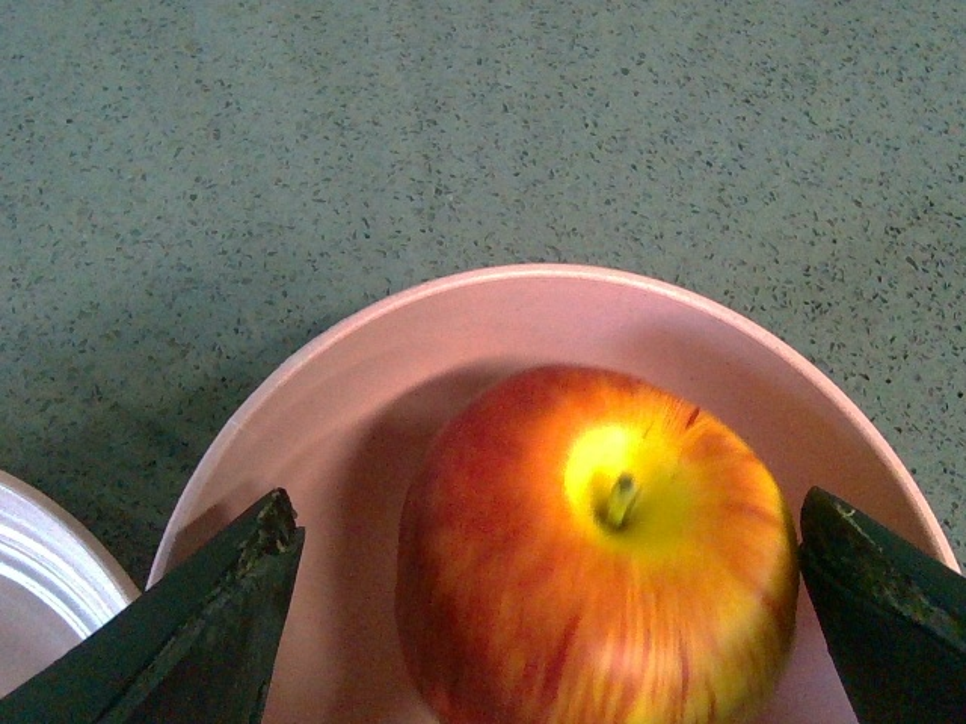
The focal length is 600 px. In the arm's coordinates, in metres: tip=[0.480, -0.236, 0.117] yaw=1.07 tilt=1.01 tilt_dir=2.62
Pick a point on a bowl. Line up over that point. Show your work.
Bowl: at (364, 392)
Going straight down, the gripper lands at: (535, 497)
Gap right in the image ≈ -0.034 m
Gap up in the image ≈ 0.026 m
Image right, in the arm's axes = (cos(yaw), sin(yaw)) = (cos(1.07), sin(1.07)) = (0.480, 0.877)
Image up, in the arm's axes = (-sin(yaw), cos(yaw)) = (-0.877, 0.480)
Move = gap right * image right + gap up * image up = -0.034 * (0.480, 0.877) + 0.026 * (-0.877, 0.480) = (-0.039, -0.017) m
Goal = tip + move = (0.480, -0.236) + (-0.039, -0.017) = (0.441, -0.253) m
Distance to move = sqrt((-0.039)^2 + (-0.017)^2) = 0.043 m
Lined up to begin with (within 0.02 m)? 0.043 >= 0.02, so no
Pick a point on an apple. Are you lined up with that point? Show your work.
Apple: at (596, 551)
Going straight down, the gripper lands at: (535, 497)
Gap right in the image ≈ 0.006 m
Gap up in the image ≈ -0.011 m
Image right, in the arm's axes = (cos(yaw), sin(yaw)) = (cos(1.07), sin(1.07)) = (0.480, 0.877)
Image up, in the arm's axes = (-sin(yaw), cos(yaw)) = (-0.877, 0.480)
Move = gap right * image right + gap up * image up = 0.006 * (0.480, 0.877) + (-0.011) * (-0.877, 0.480) = (0.013, 0.000) m
Goal = tip + move = (0.480, -0.236) + (0.013, 0.000) = (0.493, -0.236) m
Distance to move = sqrt(0.013^2 + 0.000^2) = 0.013 m
Lined up (within 0.02 m)? 0.013 < 0.02, so yes
